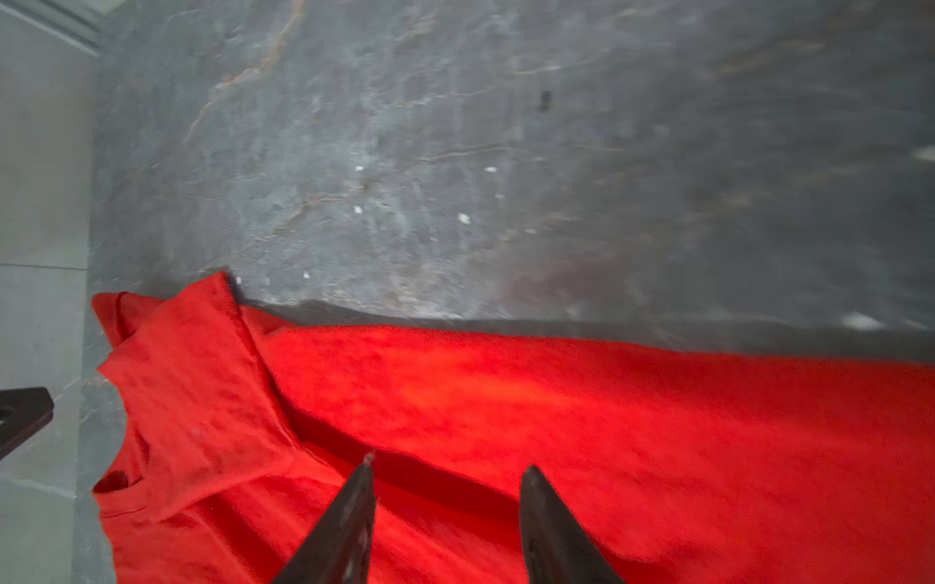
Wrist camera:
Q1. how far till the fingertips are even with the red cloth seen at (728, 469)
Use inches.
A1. 0.7 inches

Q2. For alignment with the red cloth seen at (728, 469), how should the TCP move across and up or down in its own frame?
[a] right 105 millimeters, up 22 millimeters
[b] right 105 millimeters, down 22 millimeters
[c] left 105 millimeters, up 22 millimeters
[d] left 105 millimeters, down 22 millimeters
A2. [b]

